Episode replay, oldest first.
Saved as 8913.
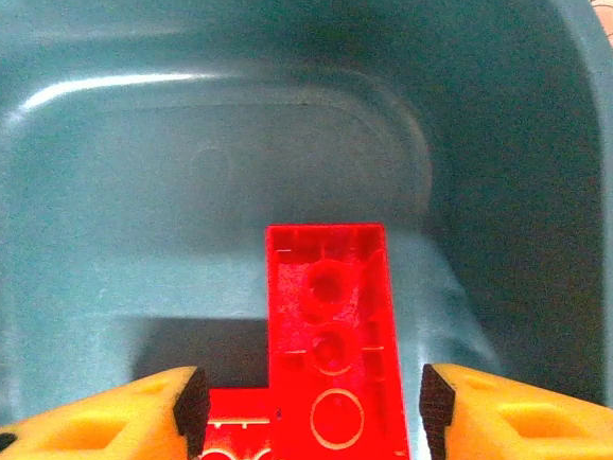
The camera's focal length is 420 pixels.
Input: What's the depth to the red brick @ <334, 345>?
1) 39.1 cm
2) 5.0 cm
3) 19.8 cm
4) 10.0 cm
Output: 4
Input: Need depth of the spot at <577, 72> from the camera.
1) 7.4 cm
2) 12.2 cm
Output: 1
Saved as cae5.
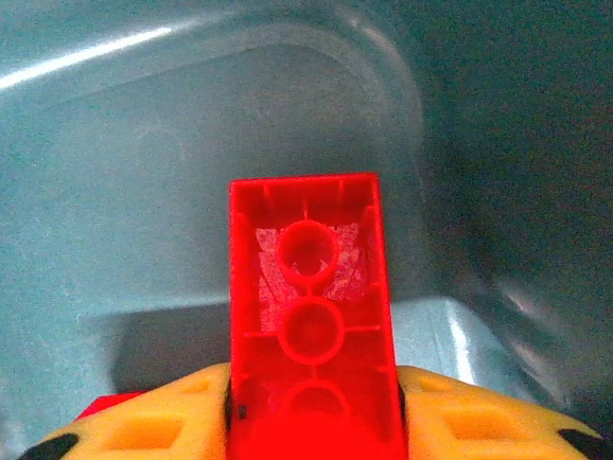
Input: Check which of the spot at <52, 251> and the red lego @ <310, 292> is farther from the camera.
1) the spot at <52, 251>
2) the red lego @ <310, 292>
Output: 1
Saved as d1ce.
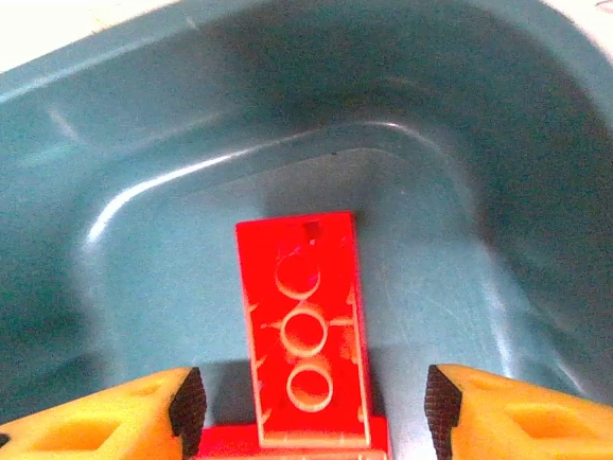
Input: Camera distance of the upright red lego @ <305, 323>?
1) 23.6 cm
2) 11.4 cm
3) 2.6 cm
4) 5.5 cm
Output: 2
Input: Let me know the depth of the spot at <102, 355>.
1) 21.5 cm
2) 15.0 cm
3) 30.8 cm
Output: 2
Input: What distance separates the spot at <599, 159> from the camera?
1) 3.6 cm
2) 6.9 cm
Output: 2
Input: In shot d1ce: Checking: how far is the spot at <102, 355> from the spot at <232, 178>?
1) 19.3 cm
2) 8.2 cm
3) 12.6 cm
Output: 2
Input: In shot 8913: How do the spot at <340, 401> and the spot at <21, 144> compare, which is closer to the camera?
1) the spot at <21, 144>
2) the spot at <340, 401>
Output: 2
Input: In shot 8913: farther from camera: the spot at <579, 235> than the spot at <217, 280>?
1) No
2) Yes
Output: 1
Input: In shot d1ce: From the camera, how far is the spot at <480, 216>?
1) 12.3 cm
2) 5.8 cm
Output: 1
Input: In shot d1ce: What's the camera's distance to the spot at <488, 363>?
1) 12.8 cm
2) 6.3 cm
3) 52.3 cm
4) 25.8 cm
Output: 1
